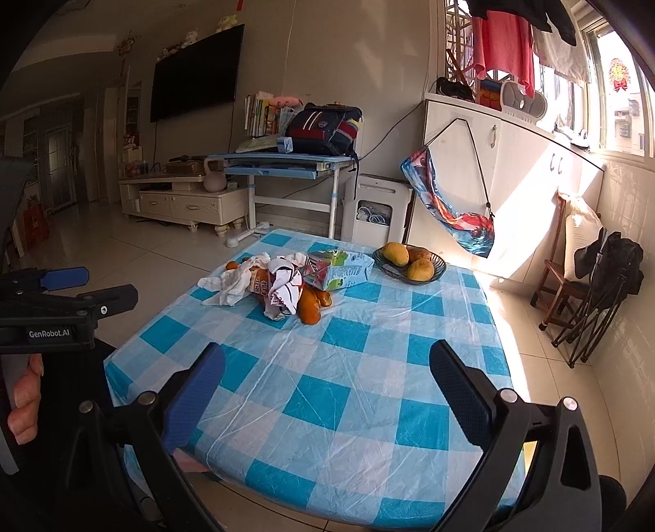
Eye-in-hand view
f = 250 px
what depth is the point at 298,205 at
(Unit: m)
Approx. 1.507 metres.
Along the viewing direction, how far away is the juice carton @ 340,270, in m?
Approx. 0.380 metres.
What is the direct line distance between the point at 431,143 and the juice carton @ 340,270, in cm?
Approx. 107.2 centimetres.
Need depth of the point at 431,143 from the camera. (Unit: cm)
Approx. 106.5 centimetres.
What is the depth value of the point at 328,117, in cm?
Approx. 104.6 centimetres.
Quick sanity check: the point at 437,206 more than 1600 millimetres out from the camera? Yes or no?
No.
